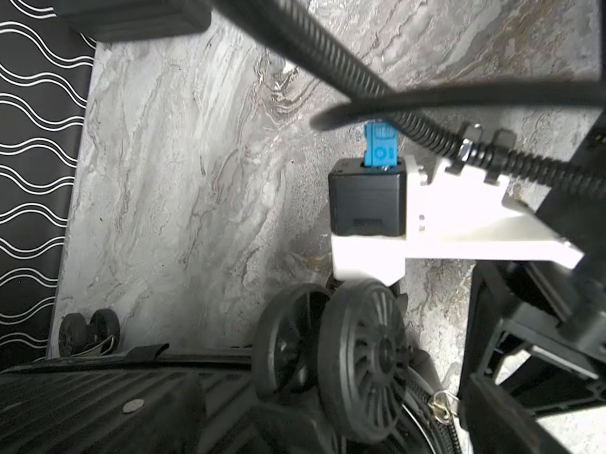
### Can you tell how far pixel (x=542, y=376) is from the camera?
146 millimetres

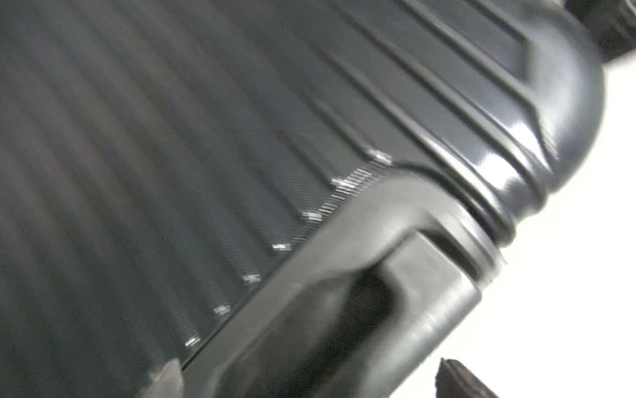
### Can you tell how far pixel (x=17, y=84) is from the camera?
196 millimetres

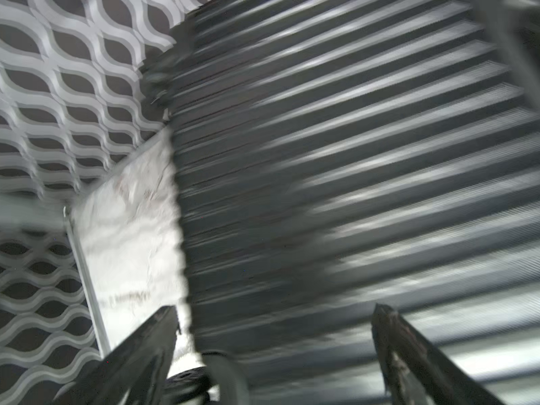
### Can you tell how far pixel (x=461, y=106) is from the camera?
167 millimetres

